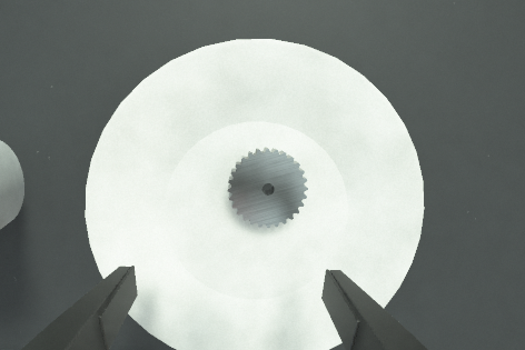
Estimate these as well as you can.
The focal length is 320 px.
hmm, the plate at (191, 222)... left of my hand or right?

Left

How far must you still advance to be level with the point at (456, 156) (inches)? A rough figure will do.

2 in

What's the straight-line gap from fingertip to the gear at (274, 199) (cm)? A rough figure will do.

5 cm

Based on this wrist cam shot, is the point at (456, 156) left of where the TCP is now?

No

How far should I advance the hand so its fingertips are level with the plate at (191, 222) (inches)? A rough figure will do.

2 in

